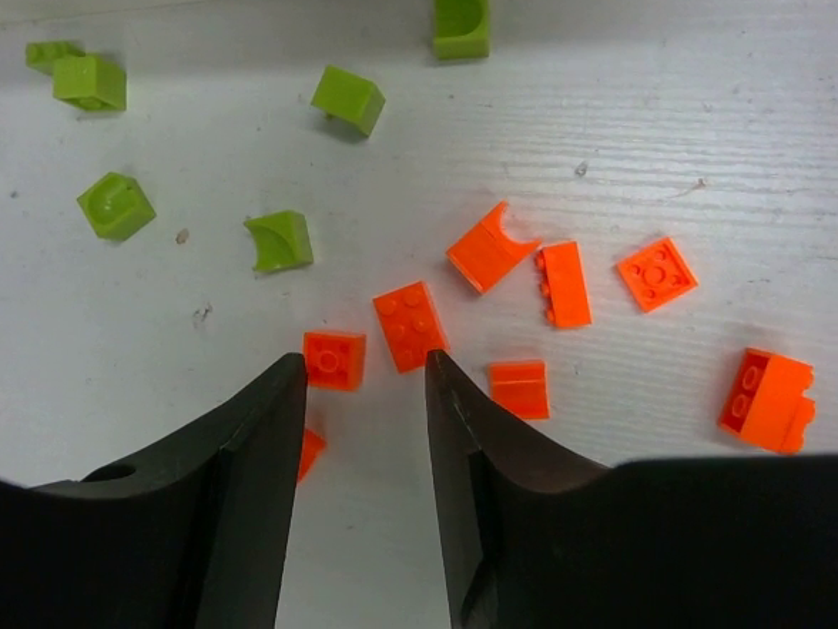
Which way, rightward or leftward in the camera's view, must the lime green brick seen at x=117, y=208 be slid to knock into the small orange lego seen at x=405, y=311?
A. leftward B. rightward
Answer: B. rightward
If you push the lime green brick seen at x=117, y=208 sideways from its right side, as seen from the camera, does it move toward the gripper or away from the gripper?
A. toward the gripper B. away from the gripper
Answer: B. away from the gripper
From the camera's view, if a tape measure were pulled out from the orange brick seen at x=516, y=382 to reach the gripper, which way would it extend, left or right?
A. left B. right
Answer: A. left
